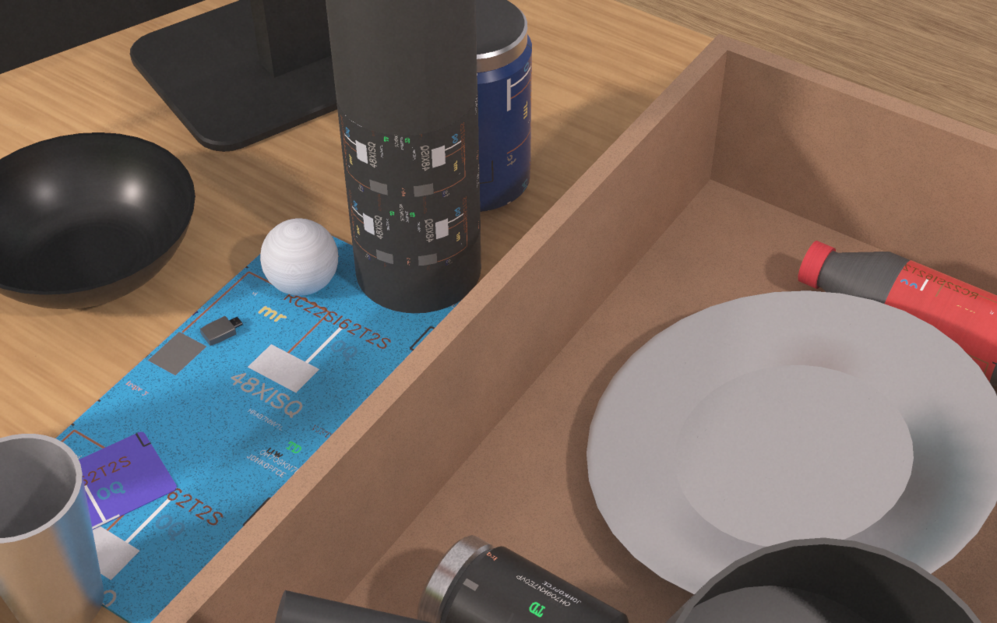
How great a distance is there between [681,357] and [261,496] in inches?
10.90

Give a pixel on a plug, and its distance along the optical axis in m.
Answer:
(220,329), 0.956 m

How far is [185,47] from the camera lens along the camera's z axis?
46.25 inches

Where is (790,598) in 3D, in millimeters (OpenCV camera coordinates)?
(152, 149, 743)

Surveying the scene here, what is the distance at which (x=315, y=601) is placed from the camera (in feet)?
1.985

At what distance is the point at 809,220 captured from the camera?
1.036m

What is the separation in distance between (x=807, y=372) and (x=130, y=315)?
453 mm

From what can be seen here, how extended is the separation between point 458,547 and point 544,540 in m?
0.090

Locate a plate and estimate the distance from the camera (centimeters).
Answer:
(794, 435), 86.2 centimeters

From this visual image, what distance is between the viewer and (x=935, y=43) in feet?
8.465

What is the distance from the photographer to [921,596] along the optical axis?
679mm

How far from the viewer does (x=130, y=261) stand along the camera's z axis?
1.010m

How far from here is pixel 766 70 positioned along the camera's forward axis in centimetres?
97.5

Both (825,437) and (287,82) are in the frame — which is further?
(287,82)

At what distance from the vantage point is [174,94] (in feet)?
3.713

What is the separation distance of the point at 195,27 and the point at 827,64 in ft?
5.234

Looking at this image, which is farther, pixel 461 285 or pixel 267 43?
pixel 267 43

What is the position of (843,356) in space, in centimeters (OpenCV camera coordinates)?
(21.5, 2.8, 89.3)

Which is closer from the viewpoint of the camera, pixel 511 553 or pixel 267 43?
pixel 511 553
